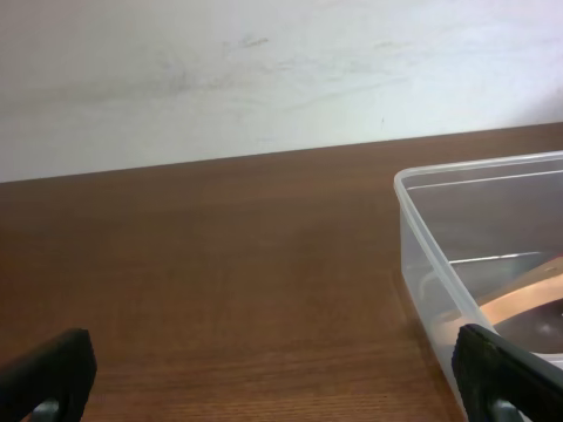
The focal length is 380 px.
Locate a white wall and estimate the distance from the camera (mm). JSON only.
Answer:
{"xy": [276, 70], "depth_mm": 555}

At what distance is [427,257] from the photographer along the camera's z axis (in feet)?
0.756

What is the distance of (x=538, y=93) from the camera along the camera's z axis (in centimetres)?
57.5

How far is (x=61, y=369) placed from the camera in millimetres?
81

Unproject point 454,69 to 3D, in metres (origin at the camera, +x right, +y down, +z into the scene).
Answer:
(0.253, -0.207, 0.556)

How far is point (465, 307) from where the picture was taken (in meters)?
0.191

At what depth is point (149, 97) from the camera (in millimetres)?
572

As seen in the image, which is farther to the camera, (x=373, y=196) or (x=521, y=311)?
(x=373, y=196)

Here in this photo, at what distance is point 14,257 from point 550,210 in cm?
56.5

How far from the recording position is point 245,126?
59.5 centimetres

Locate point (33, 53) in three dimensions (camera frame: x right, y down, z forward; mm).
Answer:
(-359, -228, 541)

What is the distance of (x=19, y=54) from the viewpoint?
0.542 meters

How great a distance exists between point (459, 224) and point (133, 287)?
1.024 feet

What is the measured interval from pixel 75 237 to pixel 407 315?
0.397 m

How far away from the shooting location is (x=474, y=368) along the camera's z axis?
8.7cm

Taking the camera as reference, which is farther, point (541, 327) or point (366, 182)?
point (366, 182)

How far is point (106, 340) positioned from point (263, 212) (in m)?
0.223

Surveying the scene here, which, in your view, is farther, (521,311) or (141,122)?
(141,122)
